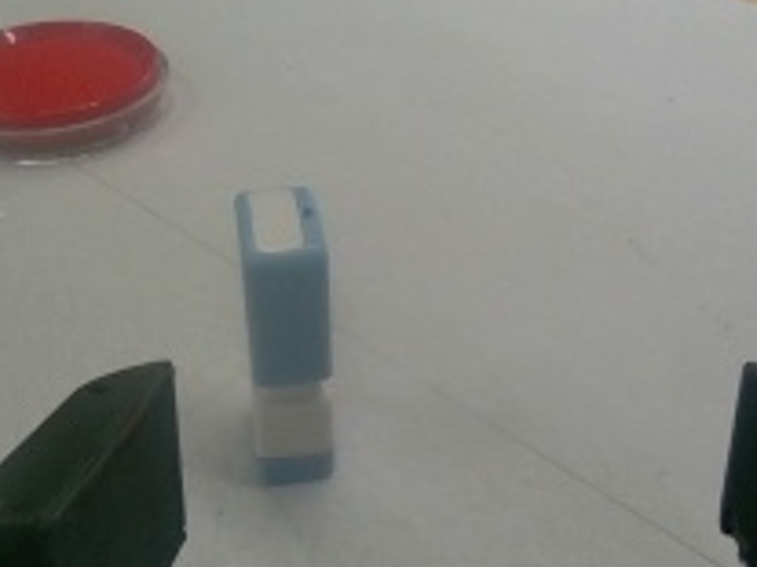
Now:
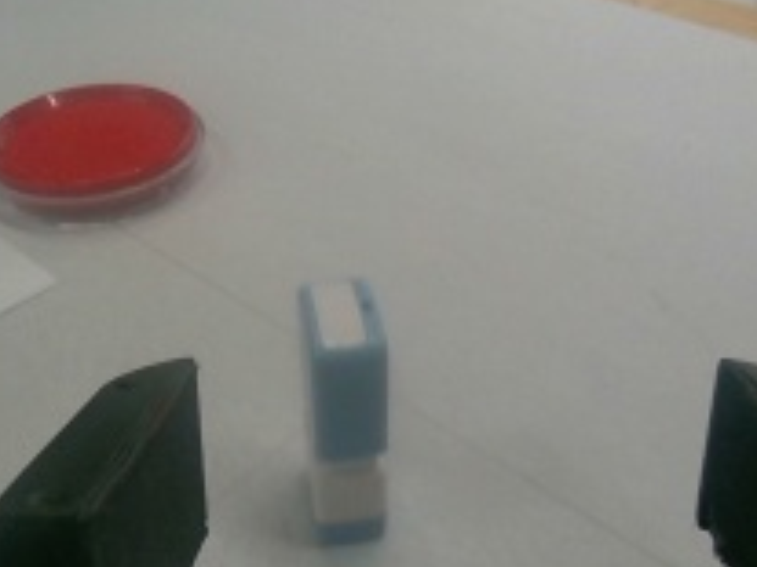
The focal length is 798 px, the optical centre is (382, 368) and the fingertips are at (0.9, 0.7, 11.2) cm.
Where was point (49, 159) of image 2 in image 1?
[1, 92]
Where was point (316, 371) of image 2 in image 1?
[250, 281]
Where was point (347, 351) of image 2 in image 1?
[283, 258]
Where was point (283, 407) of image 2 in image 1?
[231, 343]
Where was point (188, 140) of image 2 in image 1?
[149, 78]
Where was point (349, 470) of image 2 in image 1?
[290, 397]
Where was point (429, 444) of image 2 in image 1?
[385, 383]
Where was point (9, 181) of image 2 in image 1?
out of view
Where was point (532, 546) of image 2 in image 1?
[488, 489]
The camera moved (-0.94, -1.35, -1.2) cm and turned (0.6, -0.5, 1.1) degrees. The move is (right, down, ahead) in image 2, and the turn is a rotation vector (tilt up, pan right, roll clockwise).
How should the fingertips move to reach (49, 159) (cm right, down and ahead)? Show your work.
In image 1: (1, 92)
Lens distortion: small
With the camera's turn undone = (1, 92) rotated by (-0.6, 0.5, -1.1) degrees = (6, 110)
Shift in y = 110 − 159 = -49 px
Pixels from centre = 110 − 368 = -258 px
Depth = (focal length × move down − pixels from centre × move ahead) / shift = (798 × (-1.35) − (-258) × (-1.2)) / (-49) = (-1077.3 − 309.6) / (-49) = -1386.9 / (-49) = 28.3 cm
Right of the camera = (x − centre x) × depth / focal length = (49 − 382) × 28.3 / 798 = -11.8 cm
Down from the camera = (y − centre y) × depth / focal length = (159 − 368) × 28.3 / 798 = -7.4 cm
Offset = (right, down, depth) − fingertips = (-11.8, -7.4, 28.3) − (0.9, 0.7, 11.2) = (-12.7, -8.1, 17.1) cm
Would the fingertips close on that exact spot? no
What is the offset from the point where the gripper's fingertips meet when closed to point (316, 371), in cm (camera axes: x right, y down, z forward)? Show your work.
In image 1: (250, 281)
Lens distortion: small
With the camera's turn undone = (250, 281) rotated by (-0.6, 0.5, -1.1) degrees = (256, 292)
Shift in y = 292 − 371 = -79 px
Pixels from centre = 292 − 368 = -76 px
Depth = (focal length × move down − pixels from centre × move ahead) / shift = (798 × (-1.35) − (-76) × (-1.2)) / (-79) = (-1077.3 − 91.2) / (-79) = -1168.5 / (-79) = 14.8 cm
Right of the camera = (x − centre x) × depth / focal length = (316 − 382) × 14.8 / 798 = -1.2 cm
Down from the camera = (y − centre y) × depth / focal length = (371 − 368) × 14.8 / 798 = 0.1 cm
Offset = (right, down, depth) − fingertips = (-1.2, 0.1, 14.8) − (0.9, 0.7, 11.2) = (-2.1, -0.6, 3.6) cm
Would the fingertips close on that exact spot? no
